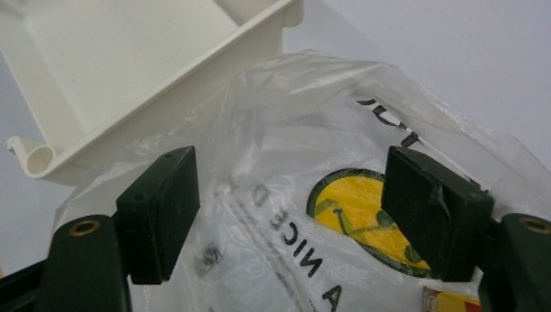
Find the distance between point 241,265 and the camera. roughly 7.8 inches
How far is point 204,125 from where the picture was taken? roughly 7.3 inches
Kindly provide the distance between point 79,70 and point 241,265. roughly 9.6 inches
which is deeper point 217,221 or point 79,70 point 79,70
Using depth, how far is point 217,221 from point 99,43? roughly 8.7 inches
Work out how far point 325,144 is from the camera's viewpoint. roughly 8.4 inches
